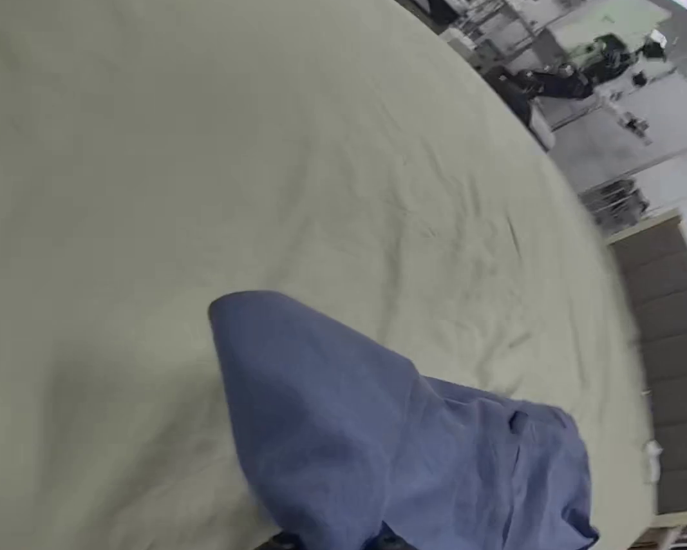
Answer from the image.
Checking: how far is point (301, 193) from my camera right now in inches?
9.7 inches.
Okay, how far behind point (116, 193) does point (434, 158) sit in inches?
9.2 inches.
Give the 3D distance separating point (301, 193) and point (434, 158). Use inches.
8.4 inches.
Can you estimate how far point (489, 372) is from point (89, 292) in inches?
12.4 inches.
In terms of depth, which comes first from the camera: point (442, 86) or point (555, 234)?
Point (442, 86).
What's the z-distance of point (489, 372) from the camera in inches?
12.4 inches.
